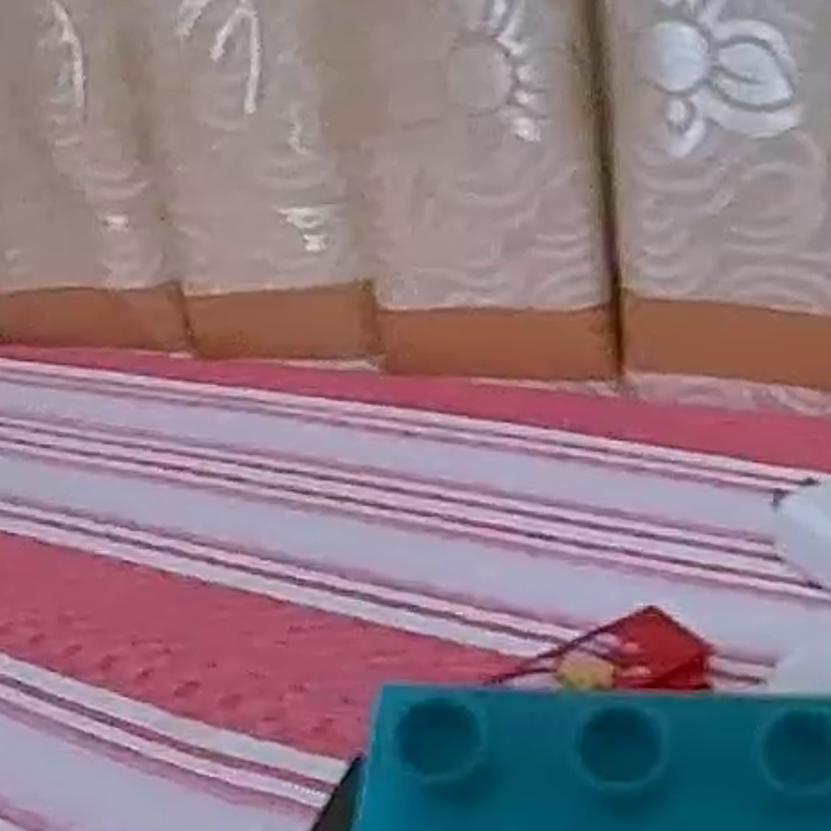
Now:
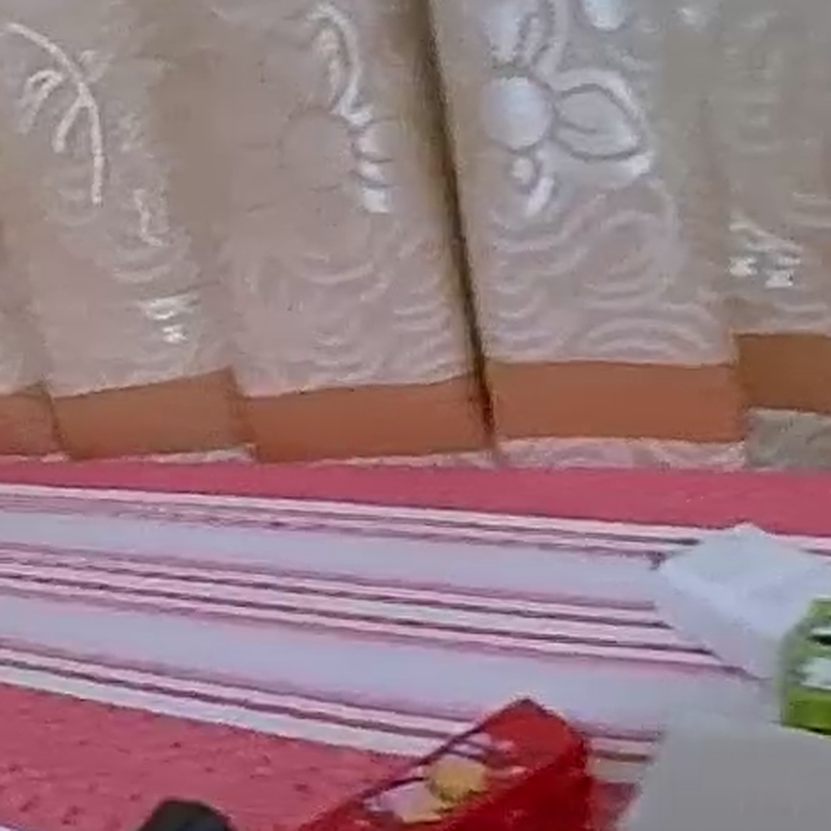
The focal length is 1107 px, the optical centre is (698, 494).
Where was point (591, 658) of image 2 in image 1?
[711, 582]
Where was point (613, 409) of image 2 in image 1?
[743, 351]
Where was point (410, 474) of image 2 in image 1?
[539, 397]
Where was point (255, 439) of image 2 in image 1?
[386, 352]
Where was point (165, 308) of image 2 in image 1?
[309, 216]
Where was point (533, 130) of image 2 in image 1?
[691, 75]
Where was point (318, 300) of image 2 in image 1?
[464, 221]
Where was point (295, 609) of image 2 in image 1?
[420, 513]
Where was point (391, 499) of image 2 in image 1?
[518, 419]
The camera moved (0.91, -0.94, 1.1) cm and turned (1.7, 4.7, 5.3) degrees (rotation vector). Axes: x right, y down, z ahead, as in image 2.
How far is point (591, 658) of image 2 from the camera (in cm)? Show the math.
In image 1: (711, 582)
Lens distortion: small
With the camera's turn undone = (711, 582) rotated by (-1.7, -4.7, -5.3) degrees = (630, 618)
Shift in y = 618 - 658 = -40 px
Pixels from centre = 618 - 494 = 124 px
Depth = (focal length * move down - pixels from centre * move ahead) / shift = (1107 * (-0.94) - 124 * 1.1) / (-40) = (-1040.58 - 136.4) / (-40) = -1176.98 / (-40) = 29.4 cm
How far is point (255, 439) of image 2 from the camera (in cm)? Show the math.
In image 1: (386, 352)
Lens distortion: too large to triangulate
Estimated depth ~ 39.7 cm
